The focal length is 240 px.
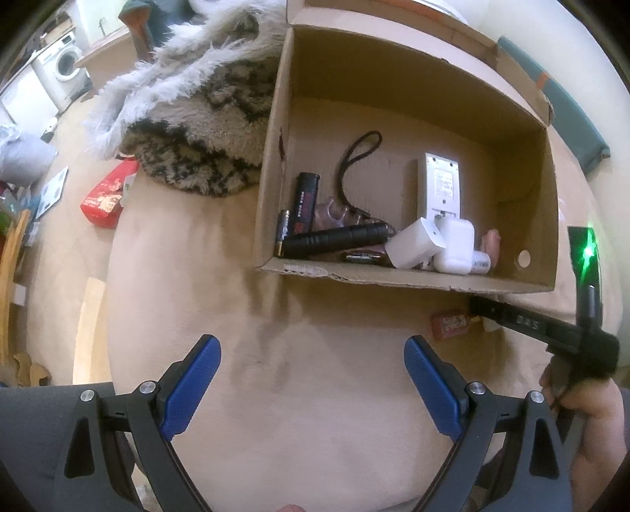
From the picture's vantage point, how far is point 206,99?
16.9 cm

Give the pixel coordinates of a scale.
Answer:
(51, 193)

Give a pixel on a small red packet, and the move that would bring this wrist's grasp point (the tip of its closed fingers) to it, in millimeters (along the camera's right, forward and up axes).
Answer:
(453, 325), offset (137, 73, -21)

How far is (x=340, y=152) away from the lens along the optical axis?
8.67 inches

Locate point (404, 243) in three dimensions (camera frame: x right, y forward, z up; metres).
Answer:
(0.075, 0.189, 0.020)

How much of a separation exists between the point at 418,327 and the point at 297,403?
12.9 cm

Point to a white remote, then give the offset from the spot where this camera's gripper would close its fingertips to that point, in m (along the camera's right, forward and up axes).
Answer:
(441, 185), offset (0.129, 0.080, 0.117)

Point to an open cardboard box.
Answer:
[272,166]

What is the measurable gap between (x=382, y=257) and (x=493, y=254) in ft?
0.487

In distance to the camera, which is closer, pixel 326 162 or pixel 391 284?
pixel 391 284

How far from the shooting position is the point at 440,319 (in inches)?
8.12

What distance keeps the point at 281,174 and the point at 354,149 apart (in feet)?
0.268

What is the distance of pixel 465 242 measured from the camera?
0.197 m

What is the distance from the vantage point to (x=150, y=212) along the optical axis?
21.4 centimetres

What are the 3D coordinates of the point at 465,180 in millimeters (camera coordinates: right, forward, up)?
(180, 233, 103)

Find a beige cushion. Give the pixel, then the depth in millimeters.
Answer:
(315,394), 182 millimeters

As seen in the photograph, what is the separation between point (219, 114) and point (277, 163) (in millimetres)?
92

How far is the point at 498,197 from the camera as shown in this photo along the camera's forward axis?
0.237 meters

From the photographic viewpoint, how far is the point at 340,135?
0.218 metres

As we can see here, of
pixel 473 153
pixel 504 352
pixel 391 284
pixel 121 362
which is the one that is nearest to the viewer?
pixel 391 284

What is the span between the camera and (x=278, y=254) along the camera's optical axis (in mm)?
198

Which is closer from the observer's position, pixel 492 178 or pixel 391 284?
pixel 391 284

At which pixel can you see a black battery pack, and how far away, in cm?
(305,197), 21.1 cm
